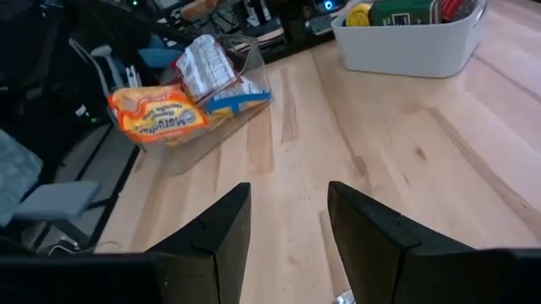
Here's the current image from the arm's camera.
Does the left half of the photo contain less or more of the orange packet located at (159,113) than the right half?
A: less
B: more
B
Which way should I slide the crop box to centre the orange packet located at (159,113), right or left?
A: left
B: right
A
